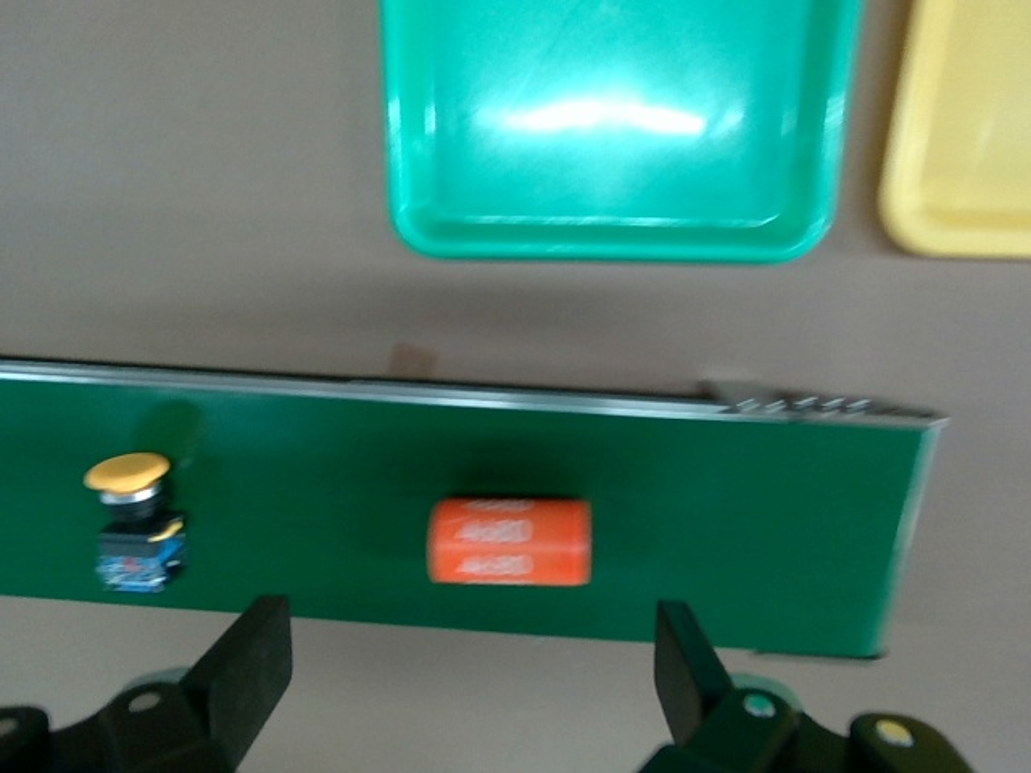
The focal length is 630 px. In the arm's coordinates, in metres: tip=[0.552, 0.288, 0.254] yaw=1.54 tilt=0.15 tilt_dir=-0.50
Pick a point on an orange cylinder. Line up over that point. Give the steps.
Orange cylinder: pixel (508, 543)
Spot straight below the gripper: (520, 412)
Gap right in the picture: about -0.003 m
Gap up in the picture: about -0.052 m
Picture right, in the arm's axes = (cos(yaw), sin(yaw)) = (cos(1.54), sin(1.54)) = (0.031, 1.000)
Picture up, in the arm's axes = (-sin(yaw), cos(yaw)) = (-1.000, 0.031)
Move = gap right * picture right + gap up * picture up = -0.003 * (0.031, 1.000) + (-0.052) * (-1.000, 0.031) = (0.052, -0.005) m
New position = tip + move = (0.552, 0.288) + (0.052, -0.005) = (0.604, 0.283) m
Distance to move = sqrt(0.052^2 + (-0.005)^2) = 0.052 m
Lined up before moving (within 0.02 m)? 0.052 >= 0.02, so no
